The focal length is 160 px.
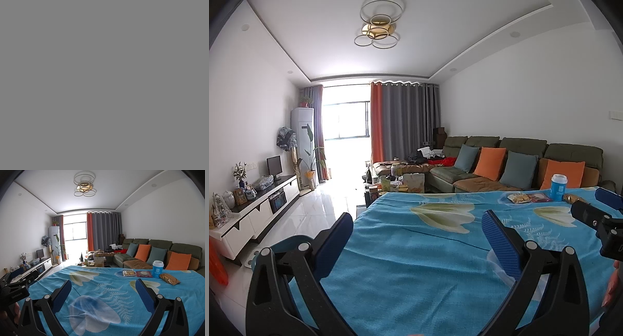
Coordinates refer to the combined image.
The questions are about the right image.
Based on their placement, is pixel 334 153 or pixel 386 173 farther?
pixel 334 153

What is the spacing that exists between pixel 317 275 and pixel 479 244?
0.249 meters

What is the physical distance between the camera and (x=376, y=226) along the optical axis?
0.297 metres

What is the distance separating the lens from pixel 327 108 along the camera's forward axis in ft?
10.614

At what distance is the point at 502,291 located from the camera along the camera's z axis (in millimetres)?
128

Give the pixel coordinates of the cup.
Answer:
[558, 187]

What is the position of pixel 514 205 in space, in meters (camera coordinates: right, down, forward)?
(0.256, 0.101, 0.358)

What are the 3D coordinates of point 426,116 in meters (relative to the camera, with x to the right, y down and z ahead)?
(0.224, -1.266, 3.814)

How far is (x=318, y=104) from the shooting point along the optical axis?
2886 mm

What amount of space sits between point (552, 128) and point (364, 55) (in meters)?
2.951

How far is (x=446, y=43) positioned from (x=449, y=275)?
2737 mm

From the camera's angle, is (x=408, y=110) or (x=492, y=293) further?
(x=408, y=110)

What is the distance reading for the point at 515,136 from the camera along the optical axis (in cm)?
183.2

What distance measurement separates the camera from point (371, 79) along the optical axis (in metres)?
3.145

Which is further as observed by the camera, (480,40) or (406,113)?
(406,113)

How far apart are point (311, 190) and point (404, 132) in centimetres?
243.1

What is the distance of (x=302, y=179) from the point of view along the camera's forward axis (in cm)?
254.8

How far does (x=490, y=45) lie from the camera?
5.527 ft
